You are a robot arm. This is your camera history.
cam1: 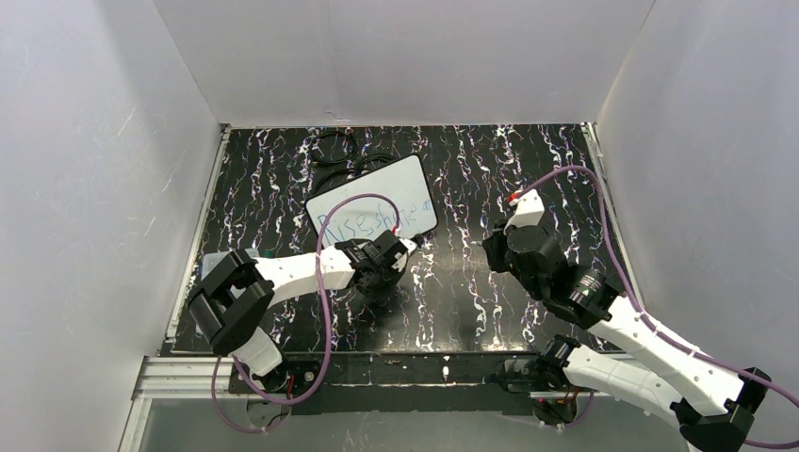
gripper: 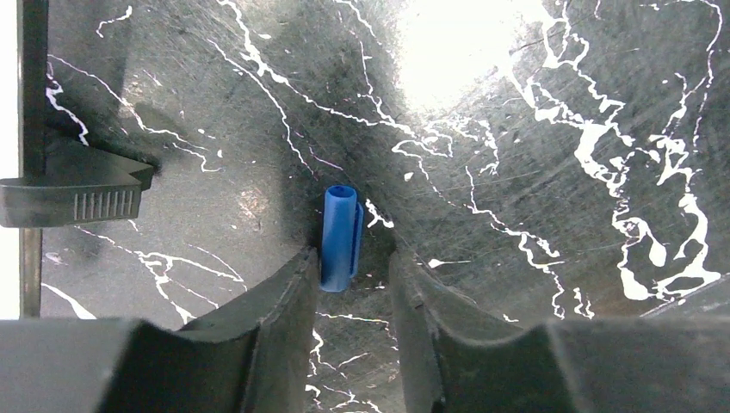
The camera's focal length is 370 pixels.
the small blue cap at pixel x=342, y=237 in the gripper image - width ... 1.5 cm
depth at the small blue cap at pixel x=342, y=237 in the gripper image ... 13.6 cm
